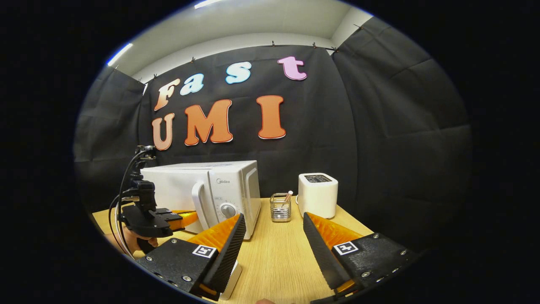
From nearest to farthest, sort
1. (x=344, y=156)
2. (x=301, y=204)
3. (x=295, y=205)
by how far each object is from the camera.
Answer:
(x=301, y=204)
(x=295, y=205)
(x=344, y=156)

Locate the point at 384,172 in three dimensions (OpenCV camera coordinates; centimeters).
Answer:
(57.7, 9.9, 49.8)

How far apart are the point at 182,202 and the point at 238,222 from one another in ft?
0.841

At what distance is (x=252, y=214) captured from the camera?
350mm

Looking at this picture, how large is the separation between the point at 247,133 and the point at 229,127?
11.4 centimetres

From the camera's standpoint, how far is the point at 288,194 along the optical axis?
39.4 cm

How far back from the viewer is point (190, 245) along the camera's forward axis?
0.064m

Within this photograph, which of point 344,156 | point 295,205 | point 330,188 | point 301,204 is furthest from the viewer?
point 344,156

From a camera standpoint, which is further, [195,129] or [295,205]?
[195,129]

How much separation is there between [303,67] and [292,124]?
20.14 inches

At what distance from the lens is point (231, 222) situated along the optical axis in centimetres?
12.5

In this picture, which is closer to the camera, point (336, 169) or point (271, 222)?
point (271, 222)

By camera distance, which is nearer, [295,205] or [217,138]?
[295,205]

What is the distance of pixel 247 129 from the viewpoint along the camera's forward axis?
0.742 metres

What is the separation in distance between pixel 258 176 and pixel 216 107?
535 millimetres

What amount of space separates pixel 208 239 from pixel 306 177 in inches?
18.09

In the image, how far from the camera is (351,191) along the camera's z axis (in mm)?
700

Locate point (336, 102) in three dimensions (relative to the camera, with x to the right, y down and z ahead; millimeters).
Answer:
(412, -373, 721)

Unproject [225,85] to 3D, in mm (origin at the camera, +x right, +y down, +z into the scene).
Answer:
(-293, -510, 739)

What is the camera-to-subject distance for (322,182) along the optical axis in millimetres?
400

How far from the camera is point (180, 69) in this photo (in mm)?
750

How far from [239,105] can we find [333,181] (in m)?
0.673

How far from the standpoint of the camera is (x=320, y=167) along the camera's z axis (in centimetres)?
73.2
